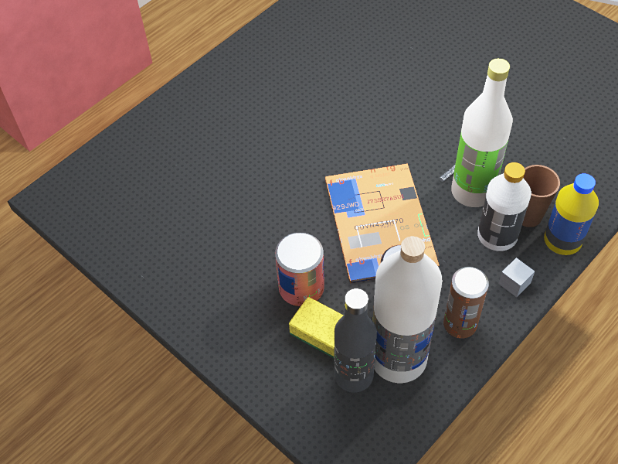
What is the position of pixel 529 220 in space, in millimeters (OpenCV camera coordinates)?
(370, -19, 1466)

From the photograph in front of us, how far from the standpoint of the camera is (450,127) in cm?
161.5

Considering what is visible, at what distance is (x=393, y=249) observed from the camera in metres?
1.321

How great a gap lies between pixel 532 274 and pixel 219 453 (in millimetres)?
899

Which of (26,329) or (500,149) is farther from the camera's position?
(26,329)

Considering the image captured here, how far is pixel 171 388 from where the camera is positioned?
6.724 feet

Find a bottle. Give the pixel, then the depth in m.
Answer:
[504,209], 1.364 m

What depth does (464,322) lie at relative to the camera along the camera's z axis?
132.2 centimetres

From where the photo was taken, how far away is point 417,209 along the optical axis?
1501mm

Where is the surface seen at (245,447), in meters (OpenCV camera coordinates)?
(-0.143, 0.483, 1.964)

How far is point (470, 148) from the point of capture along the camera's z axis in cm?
139.6

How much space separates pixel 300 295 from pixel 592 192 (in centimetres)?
48.1

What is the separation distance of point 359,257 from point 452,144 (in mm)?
305

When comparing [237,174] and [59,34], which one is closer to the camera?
[237,174]

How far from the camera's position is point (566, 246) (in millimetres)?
1430

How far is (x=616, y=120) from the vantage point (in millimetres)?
1613

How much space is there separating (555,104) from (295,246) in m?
0.625
